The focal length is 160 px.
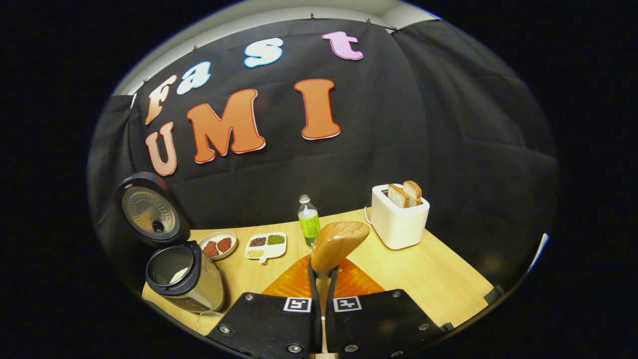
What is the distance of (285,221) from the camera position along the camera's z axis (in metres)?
0.737

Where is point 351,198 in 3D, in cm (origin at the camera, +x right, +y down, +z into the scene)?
(14.6, 8.1, 72.8)

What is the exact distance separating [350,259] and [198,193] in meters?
0.751

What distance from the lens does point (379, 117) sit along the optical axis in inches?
23.93

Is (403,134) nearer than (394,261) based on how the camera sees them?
No

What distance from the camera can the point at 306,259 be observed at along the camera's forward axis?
0.404 feet

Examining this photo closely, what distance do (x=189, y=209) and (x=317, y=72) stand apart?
100.6cm

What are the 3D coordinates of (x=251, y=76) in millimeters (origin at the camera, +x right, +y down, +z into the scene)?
(-292, -515, 483)

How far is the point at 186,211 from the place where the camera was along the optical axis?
0.648m

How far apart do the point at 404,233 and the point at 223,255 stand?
1.998 feet

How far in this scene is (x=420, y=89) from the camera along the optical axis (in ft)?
1.807

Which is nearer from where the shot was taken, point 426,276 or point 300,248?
point 426,276

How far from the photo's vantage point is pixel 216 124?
52.3cm

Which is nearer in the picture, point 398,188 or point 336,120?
point 398,188

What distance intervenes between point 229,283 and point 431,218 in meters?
0.959

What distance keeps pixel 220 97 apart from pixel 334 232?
0.740 metres

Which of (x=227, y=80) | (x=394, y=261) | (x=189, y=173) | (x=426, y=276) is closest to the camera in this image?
(x=426, y=276)

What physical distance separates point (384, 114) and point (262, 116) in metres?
0.517

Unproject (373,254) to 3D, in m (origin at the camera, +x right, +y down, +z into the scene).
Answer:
(0.161, 0.241, 0.412)

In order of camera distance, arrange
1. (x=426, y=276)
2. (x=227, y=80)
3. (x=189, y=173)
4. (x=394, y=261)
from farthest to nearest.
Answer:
(x=189, y=173), (x=227, y=80), (x=394, y=261), (x=426, y=276)

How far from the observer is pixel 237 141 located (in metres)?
0.570

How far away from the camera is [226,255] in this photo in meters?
0.460

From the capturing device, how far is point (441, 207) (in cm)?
62.1
